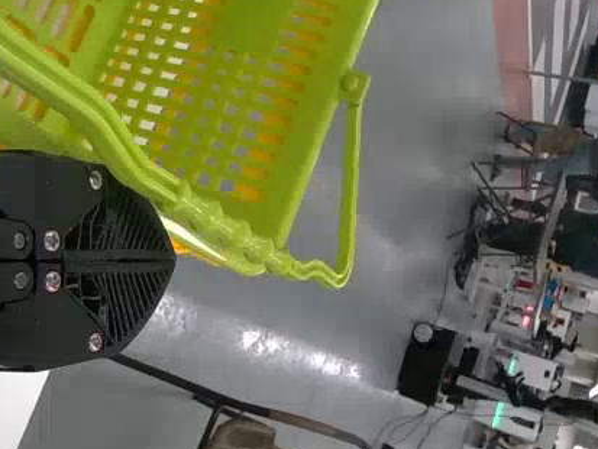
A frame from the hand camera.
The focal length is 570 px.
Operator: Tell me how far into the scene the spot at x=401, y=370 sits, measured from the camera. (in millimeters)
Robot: 4243 mm
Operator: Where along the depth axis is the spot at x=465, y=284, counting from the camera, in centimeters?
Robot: 554.2 cm
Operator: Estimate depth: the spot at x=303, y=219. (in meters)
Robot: 2.349 m
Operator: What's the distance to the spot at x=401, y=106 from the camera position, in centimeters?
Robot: 302.9 cm
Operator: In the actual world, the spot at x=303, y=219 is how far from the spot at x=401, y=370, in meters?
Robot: 2.333 m
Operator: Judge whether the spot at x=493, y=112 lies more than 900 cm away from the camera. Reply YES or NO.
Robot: NO
